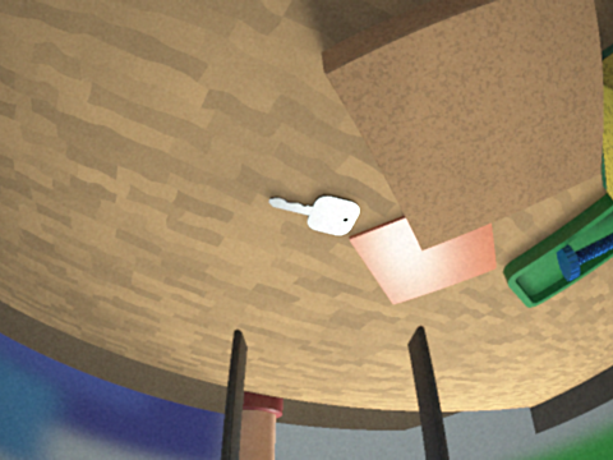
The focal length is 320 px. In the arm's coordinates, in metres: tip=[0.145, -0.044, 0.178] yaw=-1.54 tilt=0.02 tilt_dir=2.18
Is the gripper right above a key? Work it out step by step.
Key: at (323, 212)
Going straight down, the gripper lands at: (324, 209)
Error right in the image ≈ 0.000 m
Error up in the image ≈ -0.003 m
Image right, in the arm's axes = (cos(yaw), sin(yaw)) = (cos(-1.54), sin(-1.54)) = (0.031, -1.000)
Image up, in the arm's axes = (-sin(yaw), cos(yaw)) = (1.000, 0.031)
Move = error right * image right + error up * image up = 0.000 * (0.031, -1.000) + (-0.003) * (1.000, 0.031) = (-0.003, 0.000) m
Target = tip + move = (0.145, -0.044) + (-0.003, 0.000) = (0.142, -0.044) m
Length of the move = sqrt((-0.003)^2 + 0.000^2) = 0.003 m
Lined up (within 0.02 m)? 0.003 < 0.02, so yes
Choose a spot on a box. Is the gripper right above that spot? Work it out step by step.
Box: at (475, 106)
Going straight down, the gripper lands at: (324, 209)
Error right in the image ≈ 0.053 m
Error up in the image ≈ 0.079 m
Image right, in the arm's axes = (cos(yaw), sin(yaw)) = (cos(-1.54), sin(-1.54)) = (0.031, -1.000)
Image up, in the arm's axes = (-sin(yaw), cos(yaw)) = (1.000, 0.031)
Move = error right * image right + error up * image up = 0.053 * (0.031, -1.000) + 0.079 * (1.000, 0.031) = (0.081, -0.051) m
Target = tip + move = (0.145, -0.044) + (0.081, -0.051) = (0.226, -0.095) m
Length of the move = sqrt(0.081^2 + (-0.051)^2) = 0.096 m
Lined up (within 0.02 m)? 0.096 >= 0.02, so no
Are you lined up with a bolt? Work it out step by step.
Bolt: at (572, 258)
Going straight down, the gripper lands at: (324, 209)
Error right in the image ≈ 0.192 m
Error up in the image ≈ -0.026 m
Image right, in the arm's axes = (cos(yaw), sin(yaw)) = (cos(-1.54), sin(-1.54)) = (0.031, -1.000)
Image up, in the arm's axes = (-sin(yaw), cos(yaw)) = (1.000, 0.031)
Move = error right * image right + error up * image up = 0.192 * (0.031, -1.000) + (-0.026) * (1.000, 0.031) = (-0.020, -0.193) m
Target = tip + move = (0.145, -0.044) + (-0.020, -0.193) = (0.125, -0.237) m
Length of the move = sqrt((-0.020)^2 + (-0.193)^2) = 0.194 m
Lined up (within 0.02 m)? 0.194 >= 0.02, so no
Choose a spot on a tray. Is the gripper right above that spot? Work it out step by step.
Tray: at (548, 271)
Going straight down, the gripper lands at: (324, 209)
Error right in the image ≈ 0.206 m
Error up in the image ≈ -0.067 m
Image right, in the arm's axes = (cos(yaw), sin(yaw)) = (cos(-1.54), sin(-1.54)) = (0.031, -1.000)
Image up, in the arm's axes = (-sin(yaw), cos(yaw)) = (1.000, 0.031)
Move = error right * image right + error up * image up = 0.206 * (0.031, -1.000) + (-0.067) * (1.000, 0.031) = (-0.061, -0.208) m
Target = tip + move = (0.145, -0.044) + (-0.061, -0.208) = (0.084, -0.252) m
Length of the move = sqrt((-0.061)^2 + (-0.208)^2) = 0.217 m
Lined up (within 0.02 m)? 0.217 >= 0.02, so no
